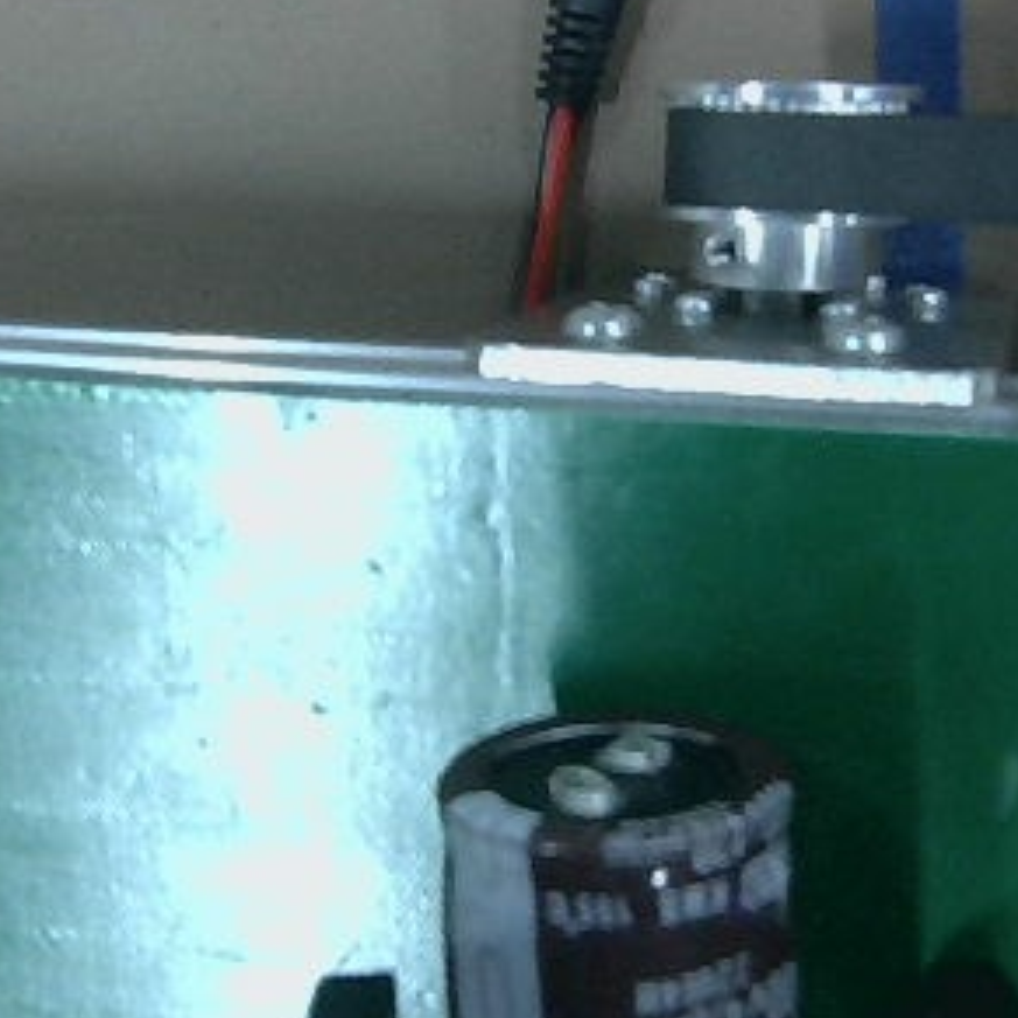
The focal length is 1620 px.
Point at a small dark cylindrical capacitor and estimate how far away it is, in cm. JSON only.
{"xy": [617, 876], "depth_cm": 12.5}
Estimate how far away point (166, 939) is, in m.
0.172
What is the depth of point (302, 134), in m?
0.223
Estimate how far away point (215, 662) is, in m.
0.164
